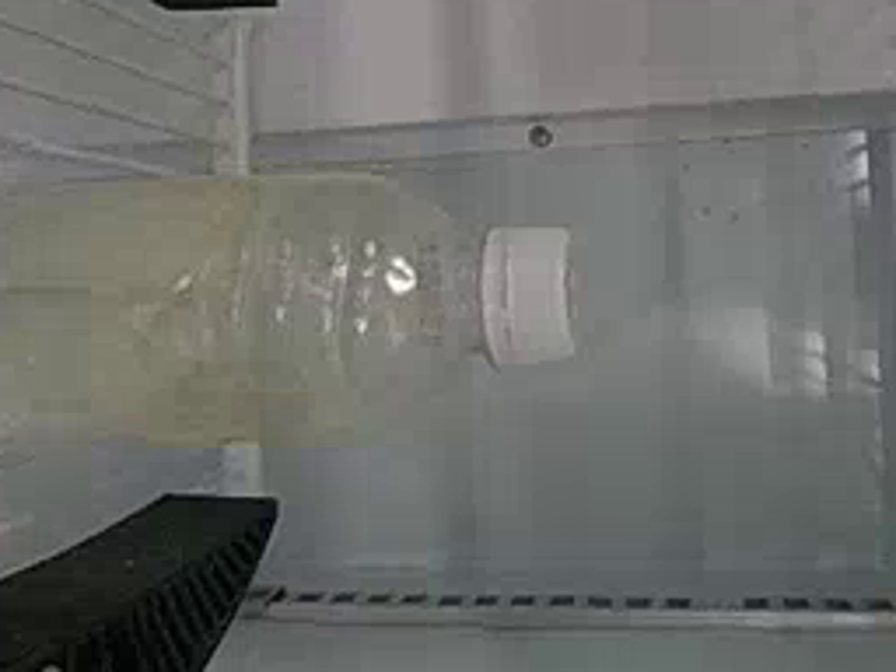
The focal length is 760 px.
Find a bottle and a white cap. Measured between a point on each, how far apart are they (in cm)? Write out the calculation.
Bottle: at (180, 313), depth ≈ 15.7 cm
White cap: at (523, 257), depth ≈ 16.0 cm
Gap across the image ≈ 7.2 cm
Depth gap = 16.0 - 15.7 = 0.3 cm
Distance = √(gap across the image² + depth gap²) = √(7.2² + 0.3²) = 7.2 cm
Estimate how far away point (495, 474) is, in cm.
33.0
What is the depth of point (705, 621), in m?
0.262
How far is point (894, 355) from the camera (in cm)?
30.9
